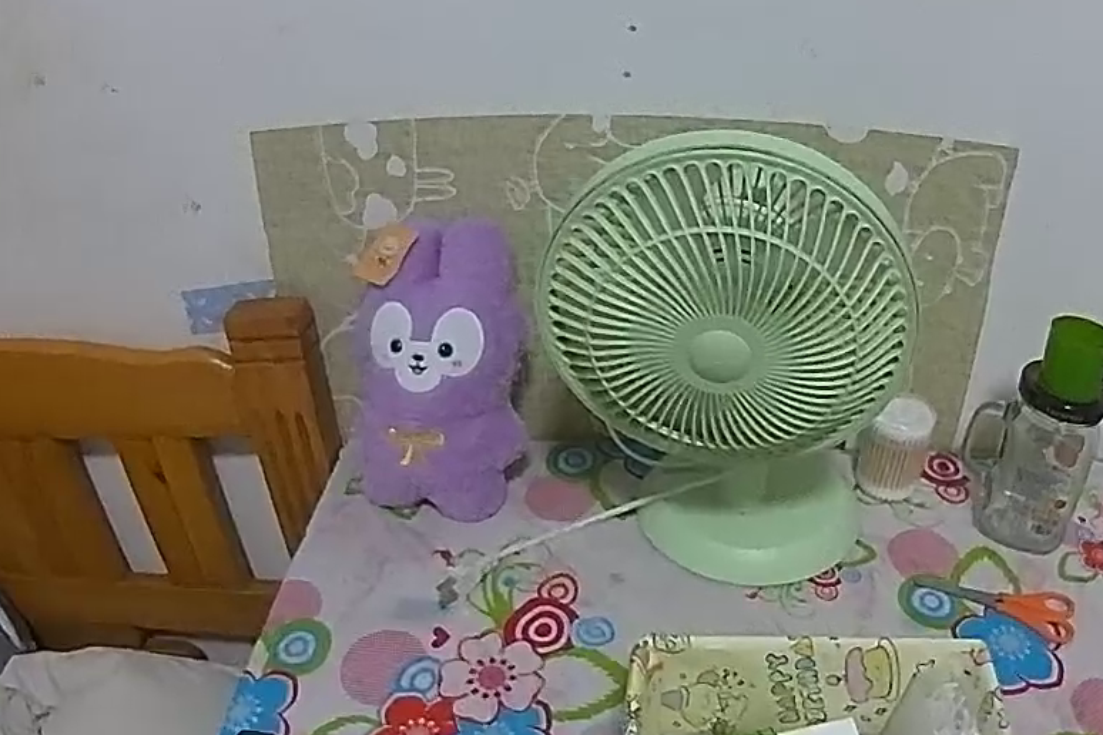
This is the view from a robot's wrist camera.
1. Give me the range from the camera to the purple plush rabbit. Use centimeters. Just the number.
62.6
2. Longest side of the purple plush rabbit — how long, in centimeters? Just the number.
22.2
3. What distance is the box from the camera at, in centimeters? Just the number.
48.1
4. distance the purple plush rabbit near 441,332 and the box near 687,685
Use centimeters. Just the number.
32.1
